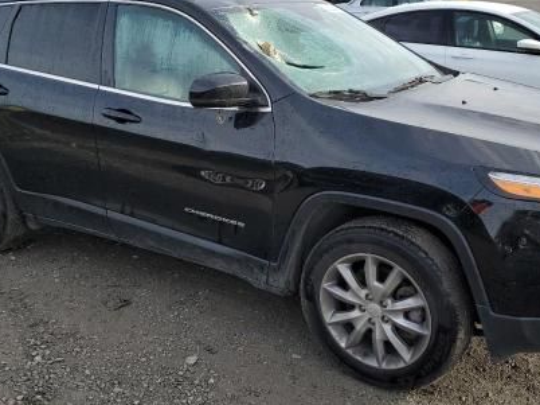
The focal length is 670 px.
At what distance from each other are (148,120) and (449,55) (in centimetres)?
515

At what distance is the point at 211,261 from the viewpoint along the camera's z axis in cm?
357

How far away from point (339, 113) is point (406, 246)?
2.27ft

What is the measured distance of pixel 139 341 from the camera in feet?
11.8

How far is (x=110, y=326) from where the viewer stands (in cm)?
376

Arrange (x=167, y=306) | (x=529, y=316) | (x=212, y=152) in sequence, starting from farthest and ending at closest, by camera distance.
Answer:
(x=167, y=306) > (x=212, y=152) > (x=529, y=316)

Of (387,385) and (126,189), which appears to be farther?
(126,189)

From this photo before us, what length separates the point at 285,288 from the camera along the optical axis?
3.38 meters

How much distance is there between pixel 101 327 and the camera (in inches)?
147

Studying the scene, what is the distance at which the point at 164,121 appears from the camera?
3.52 meters

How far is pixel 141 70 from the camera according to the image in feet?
12.1

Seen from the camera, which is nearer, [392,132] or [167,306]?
[392,132]

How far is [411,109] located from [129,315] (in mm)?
1948

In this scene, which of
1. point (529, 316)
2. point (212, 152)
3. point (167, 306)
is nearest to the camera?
point (529, 316)

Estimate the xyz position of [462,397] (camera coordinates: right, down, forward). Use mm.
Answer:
(896, 904, 3131)

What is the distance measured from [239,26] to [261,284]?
4.40 ft

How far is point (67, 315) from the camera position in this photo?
3878mm

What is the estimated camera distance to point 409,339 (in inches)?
121

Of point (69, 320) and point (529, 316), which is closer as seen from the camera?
point (529, 316)

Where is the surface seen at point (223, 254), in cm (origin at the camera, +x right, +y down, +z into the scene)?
(-24, 27, 351)

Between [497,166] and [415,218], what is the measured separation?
1.33 feet

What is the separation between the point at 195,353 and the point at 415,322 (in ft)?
3.84

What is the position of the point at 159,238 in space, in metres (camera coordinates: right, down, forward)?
(-0.61, 0.20, 3.73)
